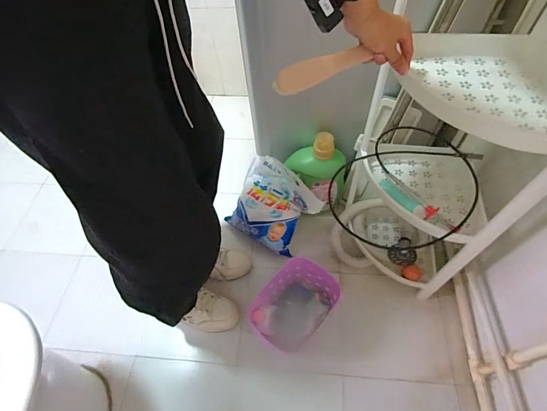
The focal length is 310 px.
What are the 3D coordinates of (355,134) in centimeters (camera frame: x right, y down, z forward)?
(23.7, -20.6, 90.5)

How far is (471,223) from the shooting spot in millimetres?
710

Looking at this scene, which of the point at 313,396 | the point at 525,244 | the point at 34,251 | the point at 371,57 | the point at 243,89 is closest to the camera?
the point at 371,57

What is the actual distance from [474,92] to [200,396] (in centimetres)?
100.7

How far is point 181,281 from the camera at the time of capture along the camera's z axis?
0.575 meters

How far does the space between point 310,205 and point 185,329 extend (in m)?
0.569

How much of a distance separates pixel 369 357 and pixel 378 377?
0.187 feet

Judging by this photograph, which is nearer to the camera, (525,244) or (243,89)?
(525,244)

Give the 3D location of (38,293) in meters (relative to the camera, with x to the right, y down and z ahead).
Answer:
(-0.792, 0.295, 1.056)

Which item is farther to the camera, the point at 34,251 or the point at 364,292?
the point at 34,251

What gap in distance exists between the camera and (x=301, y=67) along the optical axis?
1.617ft

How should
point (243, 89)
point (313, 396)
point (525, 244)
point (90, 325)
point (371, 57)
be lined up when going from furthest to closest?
point (243, 89) > point (90, 325) > point (313, 396) > point (525, 244) > point (371, 57)

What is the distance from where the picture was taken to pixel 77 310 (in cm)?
101.4

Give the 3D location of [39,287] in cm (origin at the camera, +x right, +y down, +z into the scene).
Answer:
(-79.5, 27.7, 106.6)

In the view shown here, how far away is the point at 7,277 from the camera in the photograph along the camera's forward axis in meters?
1.120

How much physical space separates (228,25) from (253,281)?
1.145 meters

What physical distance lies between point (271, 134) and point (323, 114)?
0.575 ft

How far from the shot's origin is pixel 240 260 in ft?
3.493

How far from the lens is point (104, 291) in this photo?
1.051 m

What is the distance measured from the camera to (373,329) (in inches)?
38.36

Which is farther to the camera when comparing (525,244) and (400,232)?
(400,232)

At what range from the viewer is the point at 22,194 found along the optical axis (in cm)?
130.0

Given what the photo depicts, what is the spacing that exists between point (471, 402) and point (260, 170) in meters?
0.887
